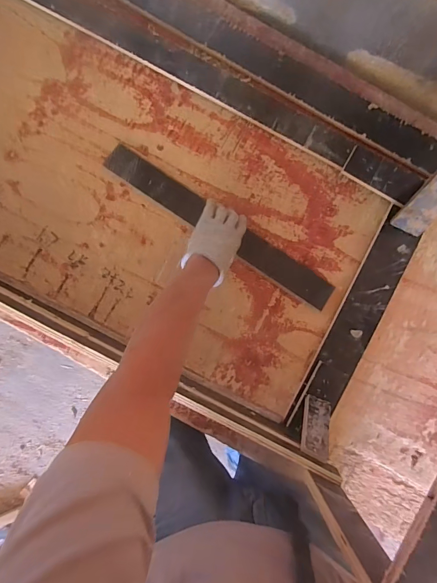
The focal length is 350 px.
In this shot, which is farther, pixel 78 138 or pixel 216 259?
pixel 78 138

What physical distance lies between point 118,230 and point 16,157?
0.252 meters

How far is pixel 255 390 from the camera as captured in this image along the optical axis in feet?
2.355

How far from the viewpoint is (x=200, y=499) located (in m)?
0.560

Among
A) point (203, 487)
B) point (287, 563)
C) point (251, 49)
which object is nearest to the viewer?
point (287, 563)

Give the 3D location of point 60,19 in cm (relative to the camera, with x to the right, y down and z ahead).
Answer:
(-31.7, -54.5, 70.5)

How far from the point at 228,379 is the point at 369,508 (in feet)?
1.264

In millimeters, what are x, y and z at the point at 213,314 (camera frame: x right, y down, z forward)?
(-10, 46, 717)

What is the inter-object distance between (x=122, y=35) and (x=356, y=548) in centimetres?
93.9

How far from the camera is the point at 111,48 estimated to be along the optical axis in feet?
2.321

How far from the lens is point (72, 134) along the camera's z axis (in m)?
0.713

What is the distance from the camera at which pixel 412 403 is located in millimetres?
707

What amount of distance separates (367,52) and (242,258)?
46.4 centimetres

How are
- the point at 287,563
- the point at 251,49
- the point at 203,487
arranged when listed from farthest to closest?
the point at 251,49 → the point at 203,487 → the point at 287,563

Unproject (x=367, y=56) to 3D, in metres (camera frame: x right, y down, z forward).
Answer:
(0.291, -0.458, 0.684)

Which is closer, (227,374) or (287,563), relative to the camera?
(287,563)

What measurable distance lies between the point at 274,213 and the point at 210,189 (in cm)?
14.2

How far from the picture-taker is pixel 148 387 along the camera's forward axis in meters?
0.322

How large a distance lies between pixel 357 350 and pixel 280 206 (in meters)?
0.330

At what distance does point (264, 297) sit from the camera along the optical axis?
719mm

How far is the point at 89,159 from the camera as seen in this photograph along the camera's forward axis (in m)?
0.714

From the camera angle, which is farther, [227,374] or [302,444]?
[227,374]

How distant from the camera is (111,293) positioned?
2.347 ft
